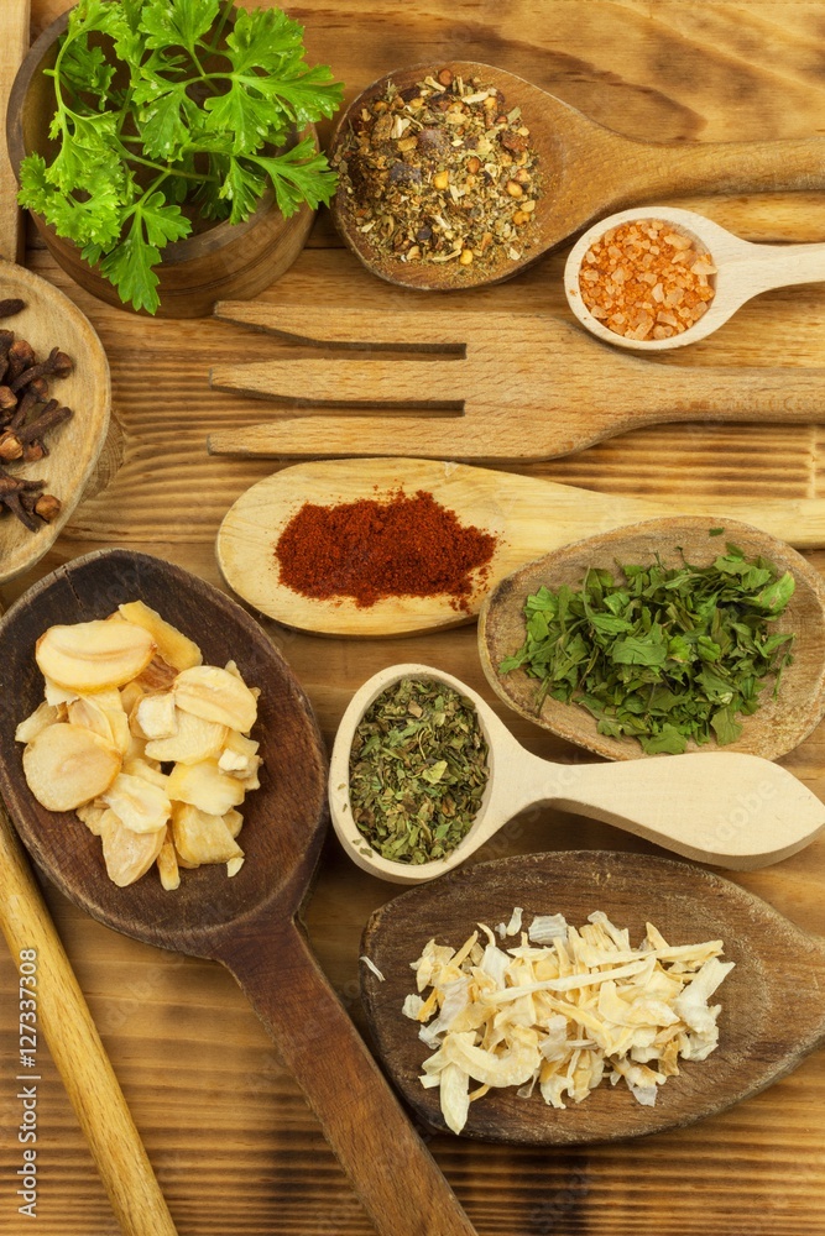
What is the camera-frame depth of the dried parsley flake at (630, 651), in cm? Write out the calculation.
Edges: (499, 664), (780, 616)
Real size parallel to the image plane ≈ 7.1 cm
Size in pixels = √((780 − 499)² + (664 − 616)²) = 285 px
Focal length ≈ 2130 px
Distance from the camera = focal length × real size ÷ size in pixels = 2130 × 7.1 ÷ 285 = 53.1 cm
